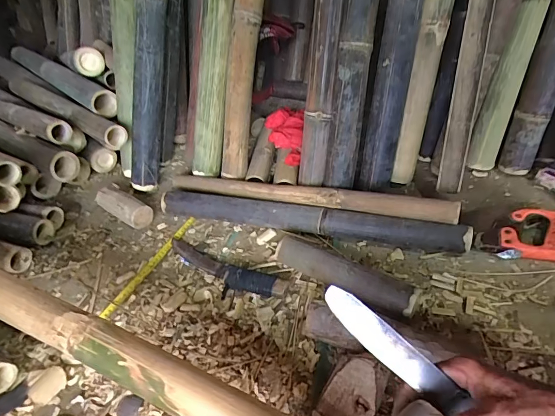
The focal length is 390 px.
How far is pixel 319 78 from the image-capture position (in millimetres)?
786

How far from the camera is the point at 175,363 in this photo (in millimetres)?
504

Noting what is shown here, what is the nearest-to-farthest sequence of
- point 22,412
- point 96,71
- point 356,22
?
point 22,412 → point 356,22 → point 96,71

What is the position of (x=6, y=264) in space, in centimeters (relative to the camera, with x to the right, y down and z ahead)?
(-56.5, 11.8, 80.8)

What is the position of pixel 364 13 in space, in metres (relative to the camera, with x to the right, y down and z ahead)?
(0.152, -0.341, 0.678)

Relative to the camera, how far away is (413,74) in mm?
790

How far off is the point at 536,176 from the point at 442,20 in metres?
0.394

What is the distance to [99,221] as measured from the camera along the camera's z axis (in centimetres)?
93.4

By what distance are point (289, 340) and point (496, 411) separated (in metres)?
0.364

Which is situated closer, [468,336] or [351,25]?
[468,336]

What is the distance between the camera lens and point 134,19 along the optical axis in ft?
2.818

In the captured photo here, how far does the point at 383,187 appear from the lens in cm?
85.0

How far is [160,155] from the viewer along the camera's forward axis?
1.013 meters

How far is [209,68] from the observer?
90.0cm

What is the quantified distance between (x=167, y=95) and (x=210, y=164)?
0.204 meters

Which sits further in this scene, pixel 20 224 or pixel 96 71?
pixel 96 71

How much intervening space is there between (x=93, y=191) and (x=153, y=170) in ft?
0.665

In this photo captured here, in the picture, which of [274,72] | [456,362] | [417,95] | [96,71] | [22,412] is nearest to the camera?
[456,362]

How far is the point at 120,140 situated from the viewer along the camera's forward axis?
3.008 feet

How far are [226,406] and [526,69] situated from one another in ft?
2.977

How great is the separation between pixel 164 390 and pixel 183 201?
468 millimetres

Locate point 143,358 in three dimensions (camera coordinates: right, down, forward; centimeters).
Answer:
(-17.6, 19.8, 51.0)
